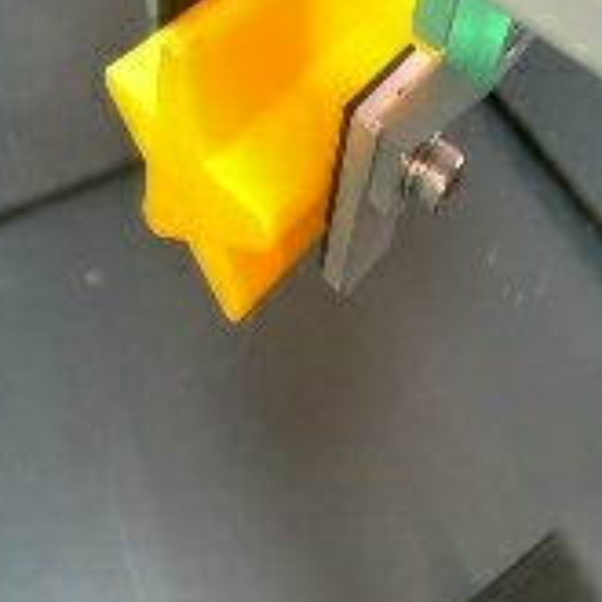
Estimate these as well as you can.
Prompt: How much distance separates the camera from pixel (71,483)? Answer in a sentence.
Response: From the lens, pixel (71,483) is about 21.9 centimeters away.

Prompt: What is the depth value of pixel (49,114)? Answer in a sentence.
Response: Along the camera's viewing axis, pixel (49,114) is 26.7 centimeters out.

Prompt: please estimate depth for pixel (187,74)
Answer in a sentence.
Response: The camera sees pixel (187,74) at a depth of 11.7 centimeters.

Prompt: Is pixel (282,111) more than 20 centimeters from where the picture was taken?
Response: No.

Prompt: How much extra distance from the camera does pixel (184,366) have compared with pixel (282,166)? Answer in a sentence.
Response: The depth gap between pixel (282,166) and the farther pixel (184,366) is 12.3 centimeters.

